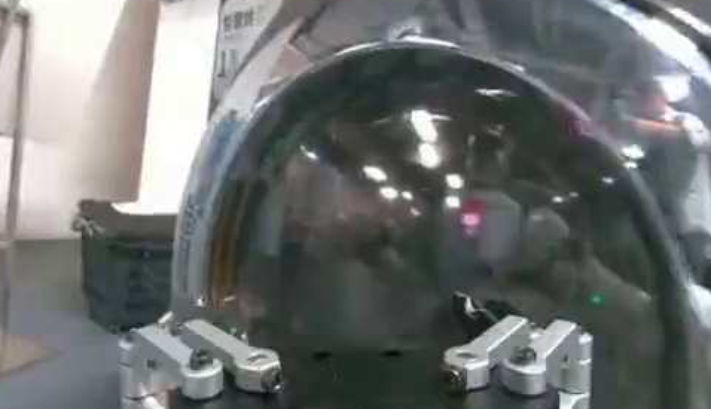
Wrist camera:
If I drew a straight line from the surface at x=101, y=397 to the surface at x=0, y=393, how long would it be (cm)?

25.2 centimeters.

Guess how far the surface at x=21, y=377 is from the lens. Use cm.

137.5 centimeters.

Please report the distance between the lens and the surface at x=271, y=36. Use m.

0.475 meters.

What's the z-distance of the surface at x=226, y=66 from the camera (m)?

0.515 meters.

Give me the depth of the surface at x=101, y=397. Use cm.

135.3 centimeters.

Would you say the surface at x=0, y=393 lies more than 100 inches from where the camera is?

No.

